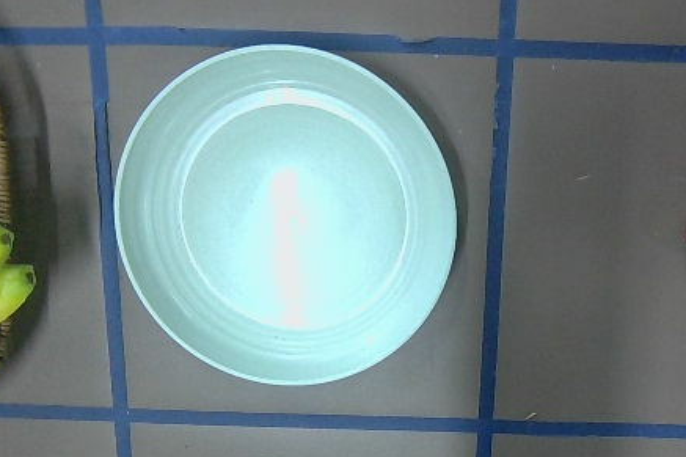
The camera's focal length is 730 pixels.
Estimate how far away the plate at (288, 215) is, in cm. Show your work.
True size ≈ 19.7 cm
Edge pixels: (115, 215), (456, 215)
Apparent size = 456 - 115 = 341 px
Distance = focal length × true size / apparent size = 730 × 19.7 / 341 = 42.2 cm
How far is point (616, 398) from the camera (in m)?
0.476
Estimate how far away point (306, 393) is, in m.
0.474
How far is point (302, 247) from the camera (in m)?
0.445
